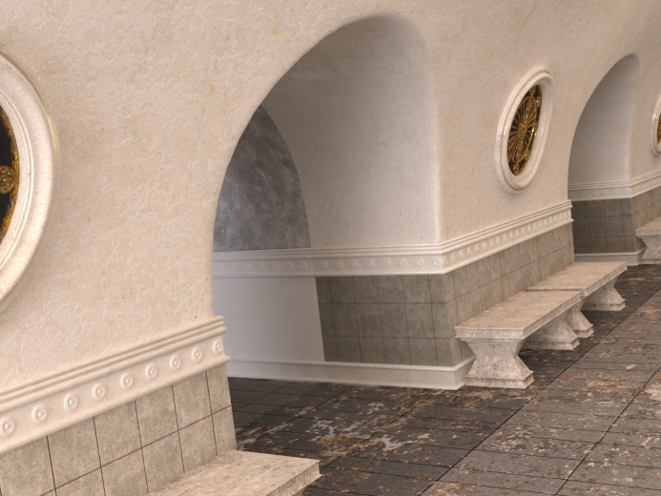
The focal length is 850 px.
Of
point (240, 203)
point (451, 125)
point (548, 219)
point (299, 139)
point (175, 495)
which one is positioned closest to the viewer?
point (175, 495)

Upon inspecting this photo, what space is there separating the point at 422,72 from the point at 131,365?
10.4ft

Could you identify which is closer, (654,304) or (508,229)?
(508,229)

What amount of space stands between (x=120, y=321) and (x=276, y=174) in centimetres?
368

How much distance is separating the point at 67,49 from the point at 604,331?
6.34 meters

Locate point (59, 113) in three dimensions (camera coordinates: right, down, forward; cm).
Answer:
(-111, -56, 356)

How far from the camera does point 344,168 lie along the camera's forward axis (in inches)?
282

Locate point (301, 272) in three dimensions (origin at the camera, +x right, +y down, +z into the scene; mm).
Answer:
(-256, 219, 7673)

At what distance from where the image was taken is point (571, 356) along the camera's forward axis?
7525 mm

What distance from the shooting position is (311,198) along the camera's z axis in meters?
7.47

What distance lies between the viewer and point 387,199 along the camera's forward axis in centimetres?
704

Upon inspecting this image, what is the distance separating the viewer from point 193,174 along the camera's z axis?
4.35m

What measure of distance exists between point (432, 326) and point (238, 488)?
3.23 meters

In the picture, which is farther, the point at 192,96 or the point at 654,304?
the point at 654,304

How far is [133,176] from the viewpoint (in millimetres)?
4012

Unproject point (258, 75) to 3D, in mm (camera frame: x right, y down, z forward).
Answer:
(-382, -912, 4506)

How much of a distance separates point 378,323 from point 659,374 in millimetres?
2350

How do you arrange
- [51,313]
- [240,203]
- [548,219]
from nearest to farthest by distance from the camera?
[51,313] → [240,203] → [548,219]

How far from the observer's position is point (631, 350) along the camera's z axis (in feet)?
24.5

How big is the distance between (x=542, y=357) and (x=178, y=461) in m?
4.23

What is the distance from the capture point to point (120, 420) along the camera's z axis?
4.07 m

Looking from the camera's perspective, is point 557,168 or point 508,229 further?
point 557,168

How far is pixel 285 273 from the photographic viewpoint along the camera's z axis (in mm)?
7771
